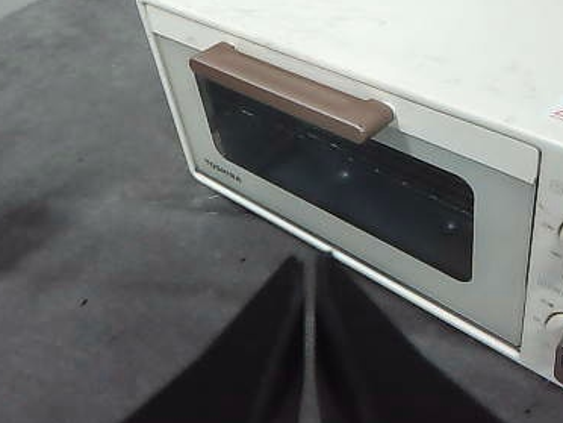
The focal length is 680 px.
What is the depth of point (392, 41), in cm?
38.8
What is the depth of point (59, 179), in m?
0.633
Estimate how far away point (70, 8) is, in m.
0.904
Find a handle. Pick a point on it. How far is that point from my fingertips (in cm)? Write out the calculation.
Where the fingertips would meet: at (311, 277), depth: about 12.3 cm
Handle: at (348, 115), depth: about 36.0 cm
Ahead = object depth - fingertip depth = 36.0 - 12.3 = 23.7 cm
Right of the fingertips: about 2.2 cm
Down from the fingertips: about -2.8 cm
Distance = sqrt(ahead^2 + right^2 + down^2) = sqrt(23.7^2 + 2.2^2 + (-2.8)^2) = 24.0 cm
